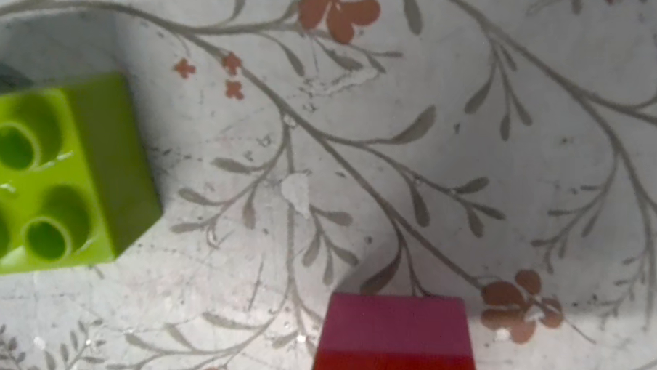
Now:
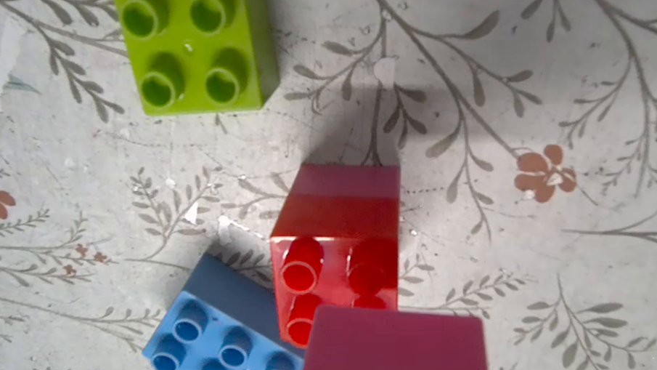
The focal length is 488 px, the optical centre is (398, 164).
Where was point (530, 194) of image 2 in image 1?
[503, 334]
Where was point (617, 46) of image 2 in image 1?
[597, 141]
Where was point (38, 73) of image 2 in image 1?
out of view
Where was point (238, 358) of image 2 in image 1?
out of view
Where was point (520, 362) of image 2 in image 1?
out of view
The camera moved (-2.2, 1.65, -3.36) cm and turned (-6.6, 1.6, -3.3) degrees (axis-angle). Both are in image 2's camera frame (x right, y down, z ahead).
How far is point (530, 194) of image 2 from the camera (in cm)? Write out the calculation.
Match in image 1: (503, 334)
Lens distortion: small, but non-square pixels can throw off triangulation
Depth ≈ 15.6 cm
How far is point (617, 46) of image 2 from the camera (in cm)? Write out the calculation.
Match in image 1: (597, 141)
Lens distortion: small, but non-square pixels can throw off triangulation
Depth ≈ 13.7 cm
